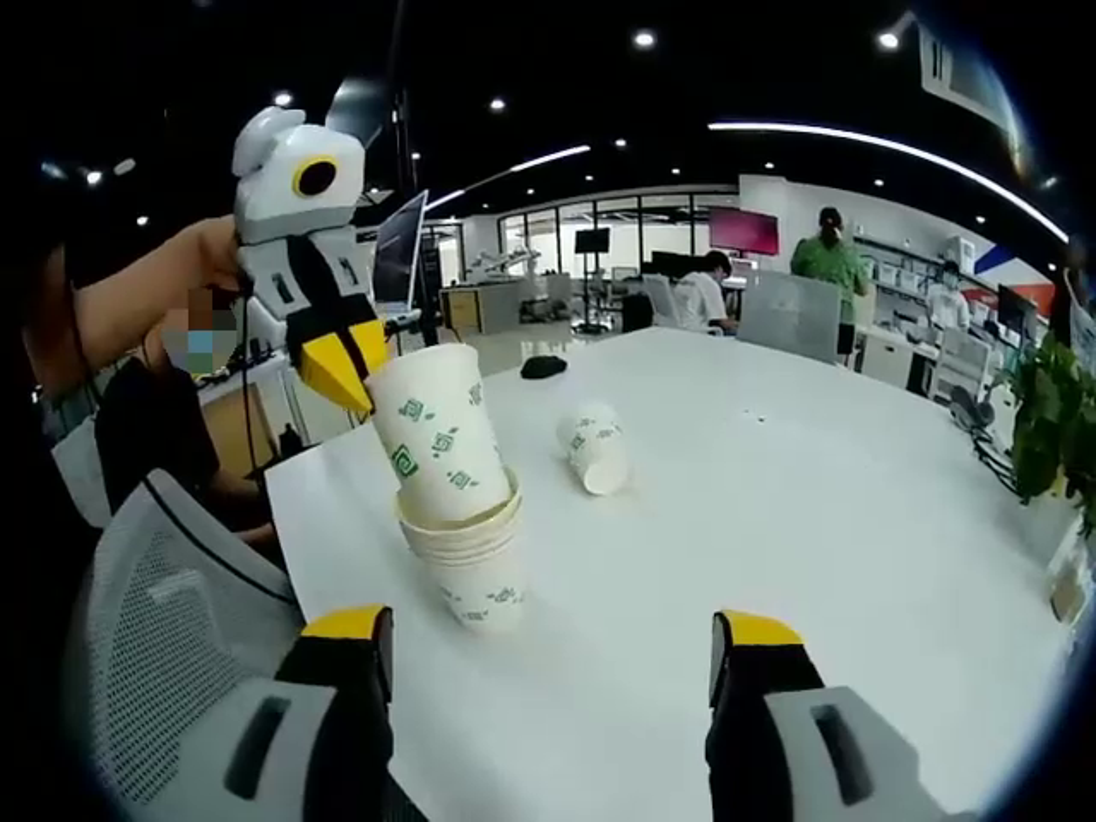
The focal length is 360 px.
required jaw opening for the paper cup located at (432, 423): 5 cm.
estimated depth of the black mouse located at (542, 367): 71 cm.
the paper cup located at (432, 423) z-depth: 16 cm.
